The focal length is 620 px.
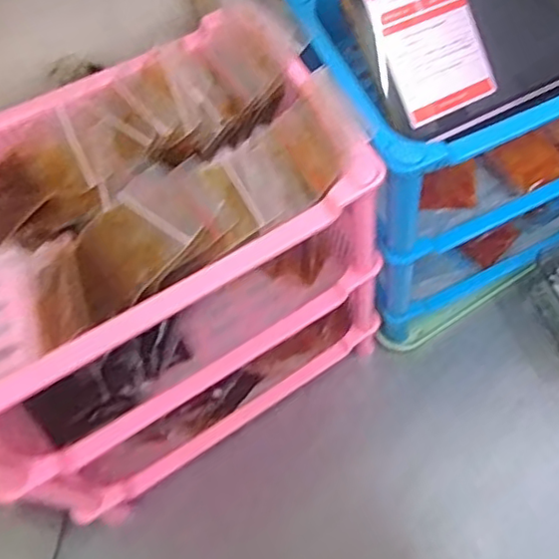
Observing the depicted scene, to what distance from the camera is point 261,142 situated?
43.0cm

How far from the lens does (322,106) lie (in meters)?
0.403

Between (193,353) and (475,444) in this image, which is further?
(475,444)

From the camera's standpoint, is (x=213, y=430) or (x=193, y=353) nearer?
(x=193, y=353)

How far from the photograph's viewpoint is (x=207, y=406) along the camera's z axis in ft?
2.207

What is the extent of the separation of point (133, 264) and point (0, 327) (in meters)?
0.098

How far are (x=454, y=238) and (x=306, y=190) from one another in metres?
0.182

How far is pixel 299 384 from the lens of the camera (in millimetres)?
654

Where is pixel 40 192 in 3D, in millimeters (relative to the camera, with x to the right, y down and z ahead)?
(-152, -62, 439)

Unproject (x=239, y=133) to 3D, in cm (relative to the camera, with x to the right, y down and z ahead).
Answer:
(-2.9, -11.2, 46.5)

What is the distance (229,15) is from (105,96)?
4.14 inches

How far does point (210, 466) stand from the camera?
69.0cm

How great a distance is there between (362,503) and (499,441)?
0.482ft

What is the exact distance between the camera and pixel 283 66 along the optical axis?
0.429m

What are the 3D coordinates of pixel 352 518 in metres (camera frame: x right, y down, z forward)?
(0.077, 0.222, 0.649)

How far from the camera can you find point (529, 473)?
61.5 cm

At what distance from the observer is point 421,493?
635 mm

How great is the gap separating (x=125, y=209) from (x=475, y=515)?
434mm

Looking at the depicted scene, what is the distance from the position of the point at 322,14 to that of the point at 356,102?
0.095 meters

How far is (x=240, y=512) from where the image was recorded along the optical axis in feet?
2.200
